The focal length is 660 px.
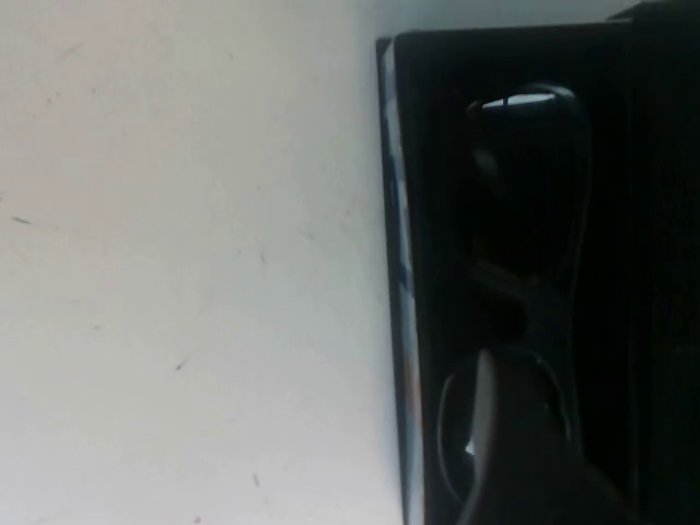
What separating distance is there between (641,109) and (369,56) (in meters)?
0.081

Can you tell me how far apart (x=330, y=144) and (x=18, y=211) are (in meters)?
0.101

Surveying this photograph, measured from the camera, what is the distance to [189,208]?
21.2 cm

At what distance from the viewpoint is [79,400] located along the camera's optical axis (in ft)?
0.722

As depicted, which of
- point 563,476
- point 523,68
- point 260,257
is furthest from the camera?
point 260,257

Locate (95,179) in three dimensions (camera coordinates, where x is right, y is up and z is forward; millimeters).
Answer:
(-77, 28, 208)

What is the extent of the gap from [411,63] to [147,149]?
0.283ft

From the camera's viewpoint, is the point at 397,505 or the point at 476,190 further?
the point at 397,505

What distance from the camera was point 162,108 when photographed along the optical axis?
20.7 cm

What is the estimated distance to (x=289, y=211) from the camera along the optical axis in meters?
0.214

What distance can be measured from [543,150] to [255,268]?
0.096m

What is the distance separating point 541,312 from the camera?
0.624 ft

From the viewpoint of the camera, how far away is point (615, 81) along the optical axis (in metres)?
0.185

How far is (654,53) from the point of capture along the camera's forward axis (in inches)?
7.11

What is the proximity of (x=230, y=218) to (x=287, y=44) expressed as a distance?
5.8 cm

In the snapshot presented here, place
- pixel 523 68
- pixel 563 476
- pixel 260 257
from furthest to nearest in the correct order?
pixel 260 257 > pixel 523 68 > pixel 563 476

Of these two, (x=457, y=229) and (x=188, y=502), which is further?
(x=188, y=502)

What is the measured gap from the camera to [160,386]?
0.221m

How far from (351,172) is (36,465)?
0.144m

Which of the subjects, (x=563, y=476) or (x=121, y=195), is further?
(x=121, y=195)

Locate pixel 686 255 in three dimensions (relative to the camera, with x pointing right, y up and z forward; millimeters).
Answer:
(95, 4, 182)

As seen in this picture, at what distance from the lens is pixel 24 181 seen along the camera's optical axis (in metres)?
0.207

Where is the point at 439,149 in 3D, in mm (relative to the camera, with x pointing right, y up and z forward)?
(28, 34, 188)
